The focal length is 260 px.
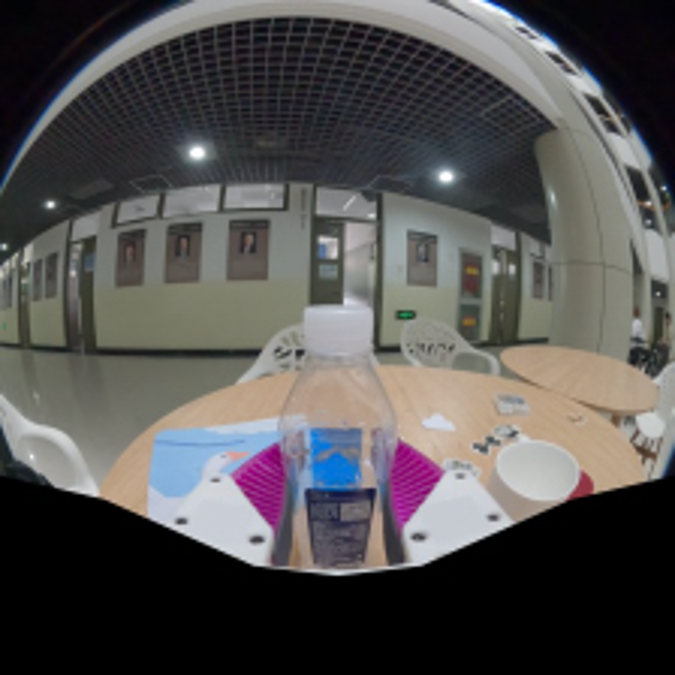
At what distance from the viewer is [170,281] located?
3.291 meters

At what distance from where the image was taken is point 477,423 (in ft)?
1.371

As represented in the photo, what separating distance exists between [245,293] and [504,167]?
3942mm

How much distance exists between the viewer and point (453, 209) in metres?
4.183

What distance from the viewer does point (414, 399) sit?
0.542 metres

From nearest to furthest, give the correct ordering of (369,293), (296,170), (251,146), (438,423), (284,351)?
(438,423) < (284,351) < (251,146) < (296,170) < (369,293)

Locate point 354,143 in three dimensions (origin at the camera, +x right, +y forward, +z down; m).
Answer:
(0.172, 2.256, -2.069)

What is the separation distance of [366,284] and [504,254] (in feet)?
10.825

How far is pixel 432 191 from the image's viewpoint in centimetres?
346.5

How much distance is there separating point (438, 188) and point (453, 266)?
1570mm

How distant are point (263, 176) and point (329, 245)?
4.918 feet

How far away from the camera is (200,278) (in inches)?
134.38

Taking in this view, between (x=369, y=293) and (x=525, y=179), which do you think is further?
(x=369, y=293)

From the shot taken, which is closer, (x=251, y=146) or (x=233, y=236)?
(x=251, y=146)

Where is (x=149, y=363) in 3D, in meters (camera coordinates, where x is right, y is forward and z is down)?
(-2.754, 3.102, 0.388)

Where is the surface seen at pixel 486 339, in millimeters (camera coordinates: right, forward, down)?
(3128, 4930, 51)

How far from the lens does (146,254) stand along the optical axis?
3.088 metres

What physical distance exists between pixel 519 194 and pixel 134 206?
605.2cm

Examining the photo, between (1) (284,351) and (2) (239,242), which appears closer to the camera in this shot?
(1) (284,351)

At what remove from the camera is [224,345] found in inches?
145.46

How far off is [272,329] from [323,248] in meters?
1.471

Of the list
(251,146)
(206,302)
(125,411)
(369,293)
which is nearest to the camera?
(125,411)

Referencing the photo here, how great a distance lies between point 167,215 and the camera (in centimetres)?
305.9
